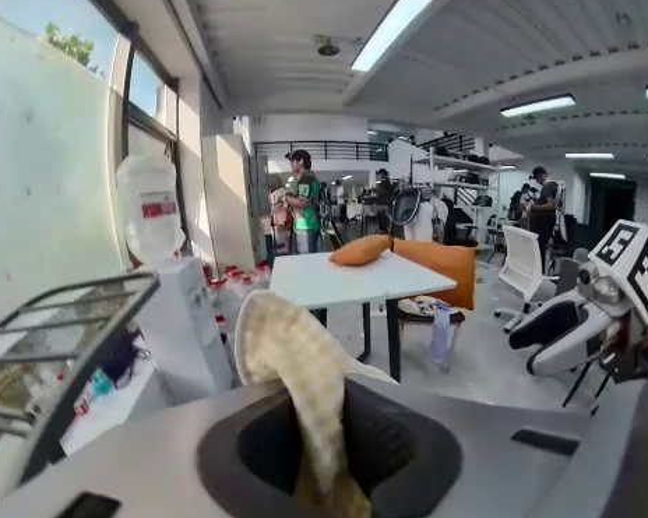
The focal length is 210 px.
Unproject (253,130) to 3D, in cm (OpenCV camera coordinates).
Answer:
(-169.4, -314.1, 455.9)

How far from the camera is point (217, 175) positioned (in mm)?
1898

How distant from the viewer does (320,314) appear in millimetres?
814

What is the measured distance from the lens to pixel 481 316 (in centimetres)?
166.8

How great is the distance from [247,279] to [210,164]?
1.247 m

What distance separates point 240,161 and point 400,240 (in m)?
1.680

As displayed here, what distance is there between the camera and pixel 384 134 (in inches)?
188.85

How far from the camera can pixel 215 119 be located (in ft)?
7.389

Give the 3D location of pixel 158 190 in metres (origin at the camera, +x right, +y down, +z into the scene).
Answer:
(-0.670, -0.287, 0.708)

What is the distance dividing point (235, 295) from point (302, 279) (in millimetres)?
1029

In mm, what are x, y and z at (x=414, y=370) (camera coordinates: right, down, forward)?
(589, 722, 1199)

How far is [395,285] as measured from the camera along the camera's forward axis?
73.6cm

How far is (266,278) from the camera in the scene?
75.71 inches

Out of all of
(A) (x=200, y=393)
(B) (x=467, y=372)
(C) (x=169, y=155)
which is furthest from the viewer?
(C) (x=169, y=155)

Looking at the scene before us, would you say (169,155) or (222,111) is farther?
(222,111)

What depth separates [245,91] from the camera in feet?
8.022

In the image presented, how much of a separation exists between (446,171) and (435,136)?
7.843ft

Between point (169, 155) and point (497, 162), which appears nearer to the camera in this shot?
point (169, 155)

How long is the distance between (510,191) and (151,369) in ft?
19.166

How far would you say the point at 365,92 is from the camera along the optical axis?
2.659 metres

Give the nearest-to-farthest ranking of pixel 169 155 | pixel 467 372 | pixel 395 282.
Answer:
1. pixel 395 282
2. pixel 467 372
3. pixel 169 155

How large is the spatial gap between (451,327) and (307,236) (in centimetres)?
171.9
